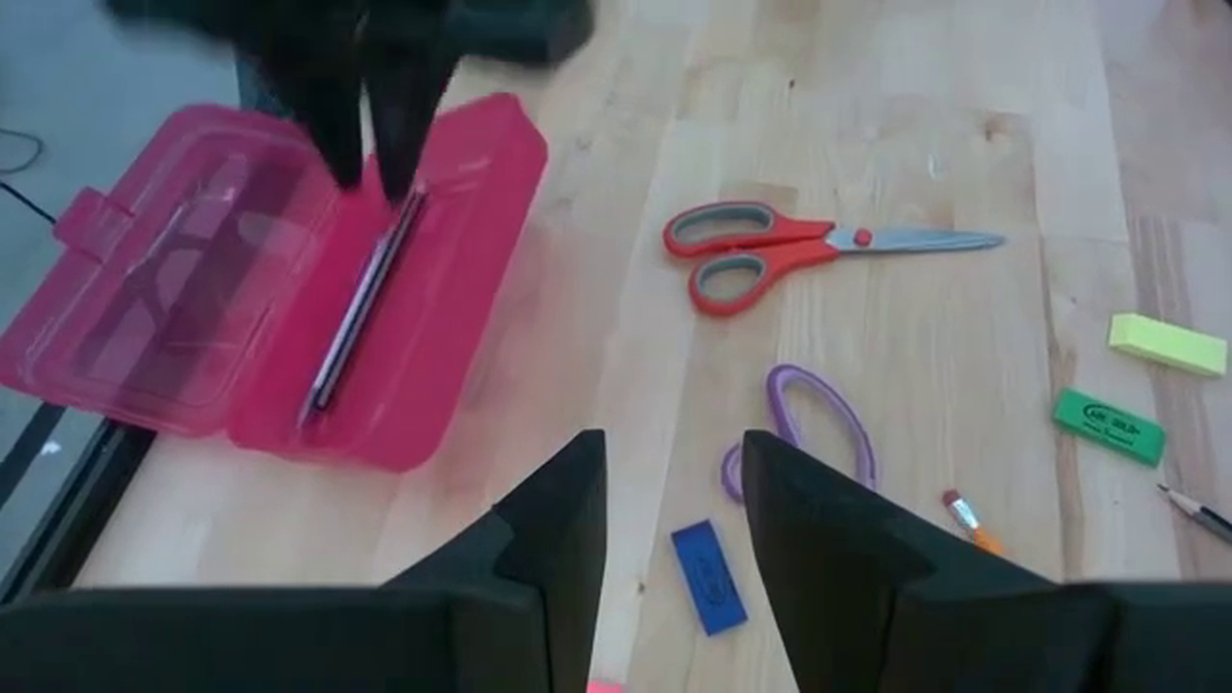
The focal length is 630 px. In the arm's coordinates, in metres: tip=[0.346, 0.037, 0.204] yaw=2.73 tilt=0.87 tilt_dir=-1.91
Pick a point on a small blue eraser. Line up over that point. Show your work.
Small blue eraser: at (703, 564)
Going straight down, the gripper lands at: (685, 611)
Offset right in the image ≈ 0.010 m
Offset up in the image ≈ 0.020 m
Image right, in the arm's axes = (cos(yaw), sin(yaw)) = (cos(2.73), sin(2.73)) = (-0.916, 0.400)
Image up, in the arm's axes = (-sin(yaw), cos(yaw)) = (-0.400, -0.916)
Move = offset right × image right + offset up × image up = 0.010 × (-0.916, 0.400) + 0.020 × (-0.400, -0.916) = (-0.017, -0.014) m
New position = tip + move = (0.346, 0.037) + (-0.017, -0.014) = (0.329, 0.023) m
Distance to move = √((-0.017)² + (-0.014)²) = 0.022 m
Lined up before the move (within 0.02 m)? 0.022 ≥ 0.02, so no
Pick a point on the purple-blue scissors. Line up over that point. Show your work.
Purple-blue scissors: at (790, 374)
Going straight down, the gripper lands at: (685, 611)
Offset right in the image ≈ 0.062 m
Offset up in the image ≈ 0.115 m
Image right, in the arm's axes = (cos(yaw), sin(yaw)) = (cos(2.73), sin(2.73)) = (-0.916, 0.400)
Image up, in the arm's axes = (-sin(yaw), cos(yaw)) = (-0.400, -0.916)
Move = offset right × image right + offset up × image up = 0.062 × (-0.916, 0.400) + 0.115 × (-0.400, -0.916) = (-0.103, -0.081) m
New position = tip + move = (0.346, 0.037) + (-0.103, -0.081) = (0.243, -0.044) m
Distance to move = √((-0.103)² + (-0.081)²) = 0.131 m
Lined up before the move (within 0.02 m)? 0.131 ≥ 0.02, so no
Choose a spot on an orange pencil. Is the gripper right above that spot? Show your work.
Orange pencil: at (959, 509)
Going straight down, the gripper lands at: (685, 611)
Offset right in the image ≈ 0.132 m
Offset up in the image ≈ 0.041 m
Image right, in the arm's axes = (cos(yaw), sin(yaw)) = (cos(2.73), sin(2.73)) = (-0.916, 0.400)
Image up, in the arm's axes = (-sin(yaw), cos(yaw)) = (-0.400, -0.916)
Move = offset right × image right + offset up × image up = 0.132 × (-0.916, 0.400) + 0.041 × (-0.400, -0.916) = (-0.137, 0.015) m
New position = tip + move = (0.346, 0.037) + (-0.137, 0.015) = (0.209, 0.052) m
Distance to move = √((-0.137)² + 0.015²) = 0.138 m
Lined up (within 0.02 m)? 0.138 ≥ 0.02, so no
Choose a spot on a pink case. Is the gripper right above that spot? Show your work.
Pink case: at (168, 335)
Going straight down, the gripper lands at: (685, 611)
Offset right in the image ≈ -0.303 m
Offset up in the image ≈ 0.158 m
Image right, in the arm's axes = (cos(yaw), sin(yaw)) = (cos(2.73), sin(2.73)) = (-0.916, 0.400)
Image up, in the arm's axes = (-sin(yaw), cos(yaw)) = (-0.400, -0.916)
Move = offset right × image right + offset up × image up = -0.303 × (-0.916, 0.400) + 0.158 × (-0.400, -0.916) = (0.214, -0.266) m
New position = tip + move = (0.346, 0.037) + (0.214, -0.266) = (0.560, -0.229) m
Distance to move = √(0.214² + (-0.266)²) = 0.341 m
Lined up (within 0.02 m)? 0.341 ≥ 0.02, so no
